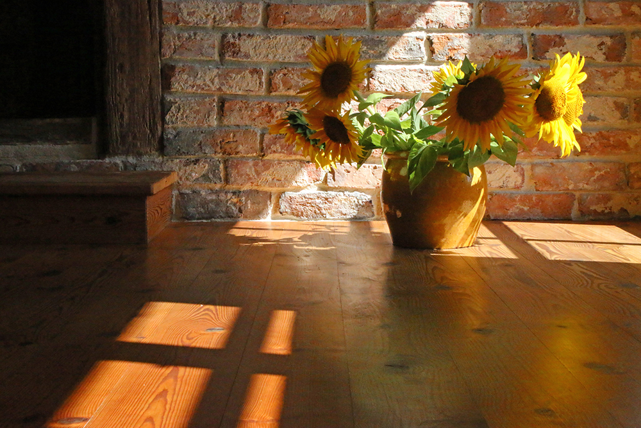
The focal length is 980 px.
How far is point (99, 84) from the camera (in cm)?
226.8
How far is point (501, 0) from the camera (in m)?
2.26
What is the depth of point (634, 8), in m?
2.26
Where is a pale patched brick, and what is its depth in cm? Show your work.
Position in the image: (477, 47)
Endpoints: (431, 45), (527, 48)
Span in pixels = sqrt((527 - 431)^2 + (48 - 45)^2) = 96 px
Physical span ≈ 22.3 cm
Depth = focal length * physical span / span in pixels = 980 * 22.3 / 96 = 227.6 cm
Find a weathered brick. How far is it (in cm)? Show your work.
Position in the image: (317, 17)
Endpoints: (267, 17), (366, 17)
Span in pixels = 366 - 267 = 99 px
Physical span ≈ 22.6 cm
Depth = focal length * physical span / span in pixels = 980 * 22.6 / 99 = 223.7 cm
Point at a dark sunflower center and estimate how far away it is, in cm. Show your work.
Position in the image: (481, 99)
Endpoints: (460, 116), (500, 84)
Span in pixels = sqrt((500 - 460)^2 + (116 - 84)^2) = 51 px
Physical span ≈ 9.1 cm
Depth = focal length * physical span / span in pixels = 980 * 9.1 / 51 = 174.9 cm
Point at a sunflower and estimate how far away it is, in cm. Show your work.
Position in the image: (558, 104)
Endpoints: (561, 154), (567, 54)
Span in pixels = sqrt((567 - 561)^2 + (154 - 54)^2) = 100 px
Physical span ≈ 18.7 cm
Depth = focal length * physical span / span in pixels = 980 * 18.7 / 100 = 183.3 cm
